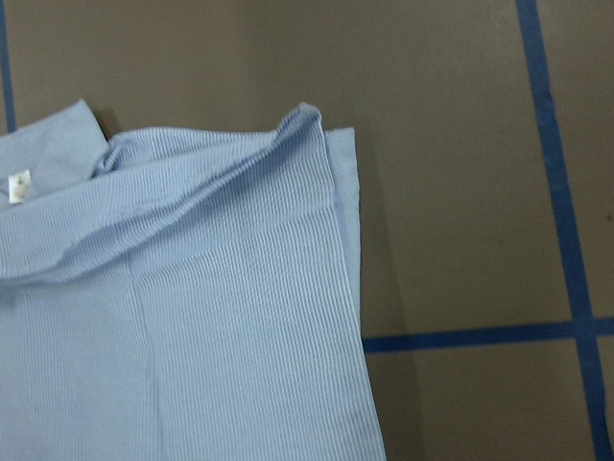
the spot at (147, 85) distance from lens (cm) = 33.1
Euclidean distance the spot at (316, 67) to the spot at (140, 310) (cm) = 21.0
the spot at (199, 422) depth value (cm) = 30.2
the spot at (140, 310) camera depth (cm) = 32.2
depth of the spot at (334, 94) (cm) = 28.4
the spot at (328, 166) distance to camera (cm) = 27.4
the spot at (316, 67) observed depth (cm) = 28.8
true distance the spot at (367, 110) to the spot at (199, 422) (cm) = 23.5
